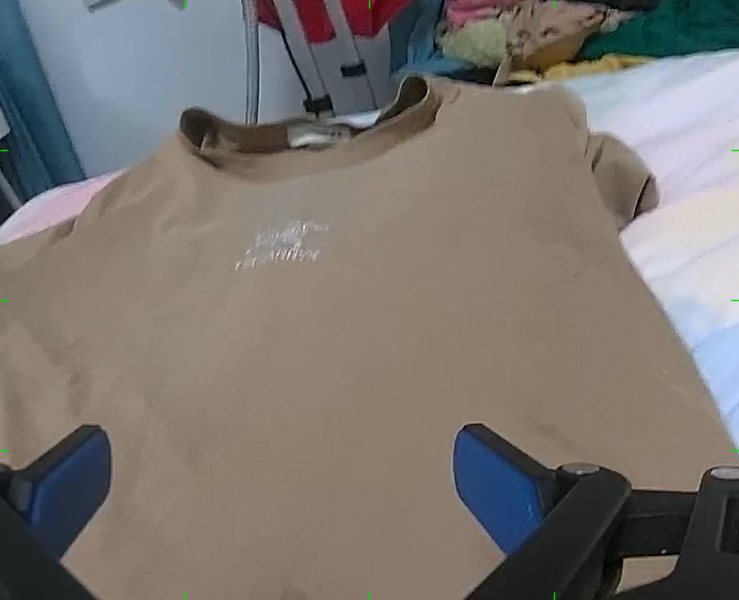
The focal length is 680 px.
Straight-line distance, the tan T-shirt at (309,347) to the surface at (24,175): 178.4 cm.
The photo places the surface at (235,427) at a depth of 30.6 cm.
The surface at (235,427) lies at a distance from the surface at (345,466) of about 6.2 cm.
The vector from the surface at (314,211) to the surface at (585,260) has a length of 20.7 cm.
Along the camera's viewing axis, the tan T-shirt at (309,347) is 34.2 cm out.
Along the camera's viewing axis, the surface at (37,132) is 177.4 cm out.
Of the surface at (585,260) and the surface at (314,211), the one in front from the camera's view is the surface at (585,260).
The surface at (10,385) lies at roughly 37.1 cm from the camera.
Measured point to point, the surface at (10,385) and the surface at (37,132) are 167.8 cm apart.
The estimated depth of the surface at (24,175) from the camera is 178.5 cm.
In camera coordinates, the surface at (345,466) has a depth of 27.4 cm.
